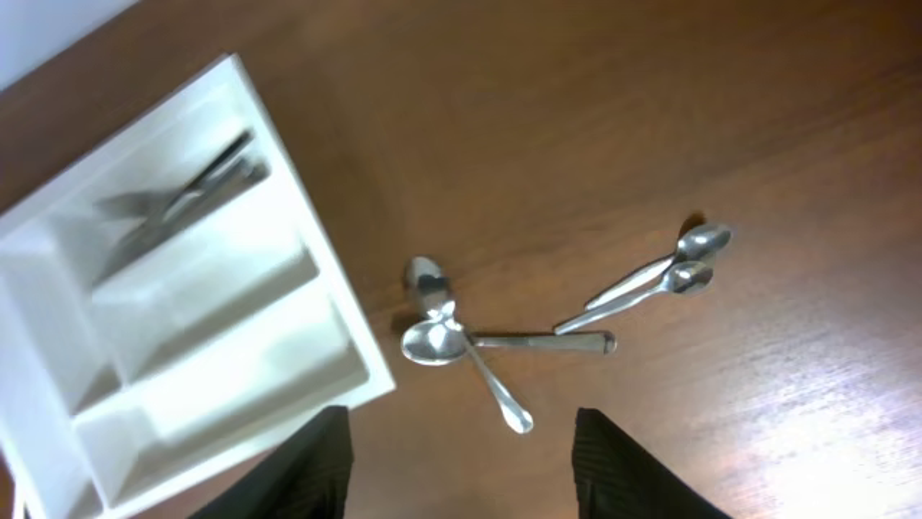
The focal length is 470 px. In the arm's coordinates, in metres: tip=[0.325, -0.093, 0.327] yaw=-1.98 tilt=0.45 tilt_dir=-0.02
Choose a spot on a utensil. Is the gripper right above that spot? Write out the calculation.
Utensil: at (689, 274)
Going straight down, the gripper lands at: (525, 290)
Offset right in the picture ≈ 0.139 m
Offset up in the picture ≈ 0.017 m
Picture right, in the arm's axes = (cos(yaw), sin(yaw)) = (cos(-1.98), sin(-1.98)) = (-0.398, -0.917)
Picture up, in the arm's axes = (-sin(yaw), cos(yaw)) = (0.917, -0.398)
Move = offset right * picture right + offset up * picture up = 0.139 * (-0.398, -0.917) + 0.017 * (0.917, -0.398) = (-0.040, -0.134) m
New position = tip + move = (0.325, -0.093) + (-0.040, -0.134) = (0.285, -0.227) m
Length of the move = sqrt((-0.040)^2 + (-0.134)^2) = 0.140 m
Lined up (within 0.02 m)? 0.140 >= 0.02, so no
